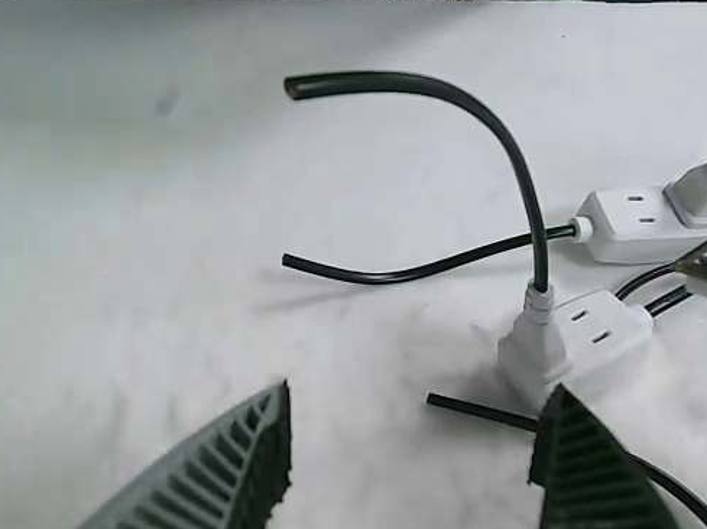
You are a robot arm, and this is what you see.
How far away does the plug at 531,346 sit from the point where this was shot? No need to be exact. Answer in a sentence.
Judging by eye, the plug at 531,346 is 9in from the camera.
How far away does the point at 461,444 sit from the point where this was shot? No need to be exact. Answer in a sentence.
Judging by eye, the point at 461,444 is 9in from the camera.
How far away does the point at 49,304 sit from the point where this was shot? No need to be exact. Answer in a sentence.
Judging by eye, the point at 49,304 is 11in from the camera.
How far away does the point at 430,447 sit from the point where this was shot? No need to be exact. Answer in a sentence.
Judging by eye, the point at 430,447 is 9in from the camera.
